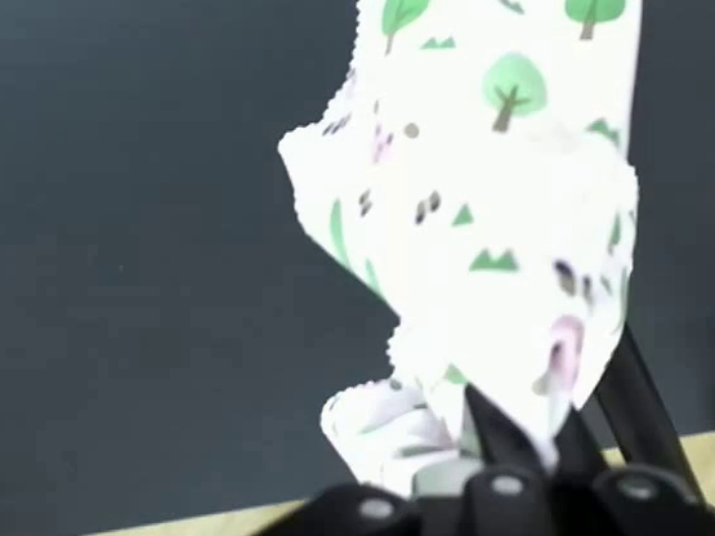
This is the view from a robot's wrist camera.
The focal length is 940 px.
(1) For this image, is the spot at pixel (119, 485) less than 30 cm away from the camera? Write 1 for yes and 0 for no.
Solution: 0
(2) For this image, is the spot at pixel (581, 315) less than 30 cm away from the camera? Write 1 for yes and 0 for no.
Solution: 1
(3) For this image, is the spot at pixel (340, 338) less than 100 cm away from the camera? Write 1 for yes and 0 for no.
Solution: 1
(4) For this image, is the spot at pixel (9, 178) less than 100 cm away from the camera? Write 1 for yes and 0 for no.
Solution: 1
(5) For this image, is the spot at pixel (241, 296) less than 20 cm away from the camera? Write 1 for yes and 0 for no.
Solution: 0
